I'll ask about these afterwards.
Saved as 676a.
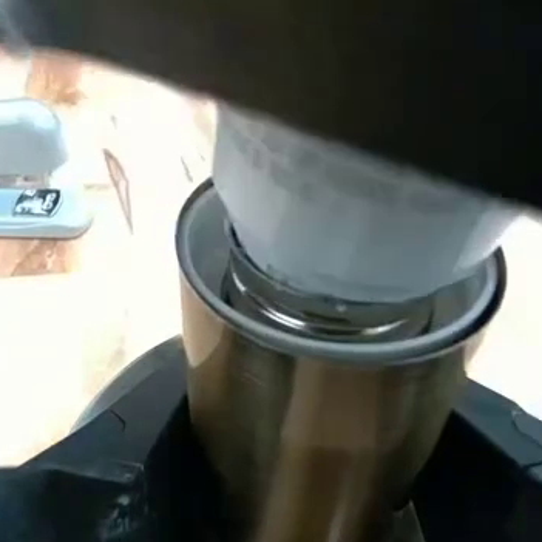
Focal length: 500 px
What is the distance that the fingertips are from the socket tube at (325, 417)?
4.8 centimeters.
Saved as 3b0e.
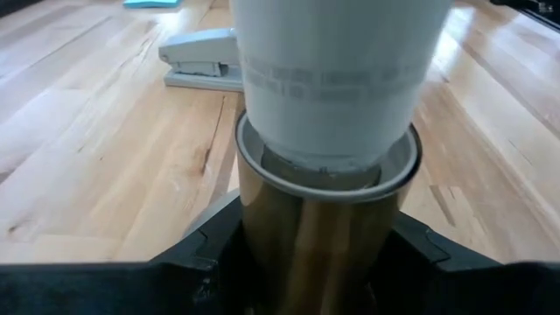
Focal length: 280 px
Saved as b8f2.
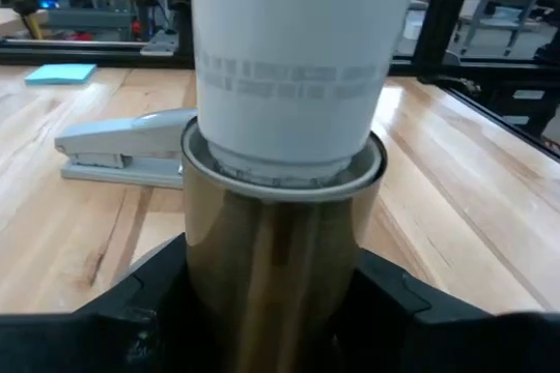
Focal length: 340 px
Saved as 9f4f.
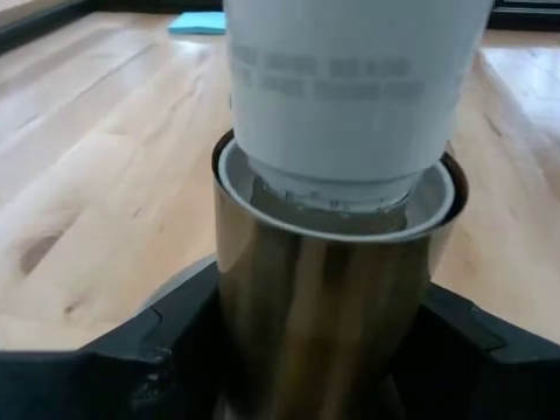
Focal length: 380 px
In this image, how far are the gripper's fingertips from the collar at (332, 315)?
4.9 centimeters.
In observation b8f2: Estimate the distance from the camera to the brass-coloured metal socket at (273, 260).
6.1 centimeters.
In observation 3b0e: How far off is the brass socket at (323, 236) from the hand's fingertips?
5.0 centimeters.
